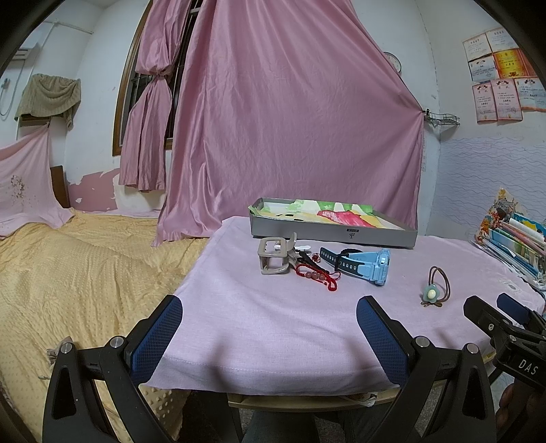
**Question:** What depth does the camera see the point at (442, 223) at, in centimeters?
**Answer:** Approximately 112.7 centimeters.

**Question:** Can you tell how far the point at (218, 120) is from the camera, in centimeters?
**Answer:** It's roughly 100.9 centimeters from the lens.

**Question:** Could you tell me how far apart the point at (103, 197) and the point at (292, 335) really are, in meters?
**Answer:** I get 2.056 meters.

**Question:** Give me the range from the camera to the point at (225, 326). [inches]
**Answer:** It's roughly 6.8 inches from the lens.

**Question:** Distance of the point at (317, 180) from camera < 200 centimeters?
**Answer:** yes

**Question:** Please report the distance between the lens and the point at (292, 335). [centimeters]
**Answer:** Approximately 16.8 centimeters.

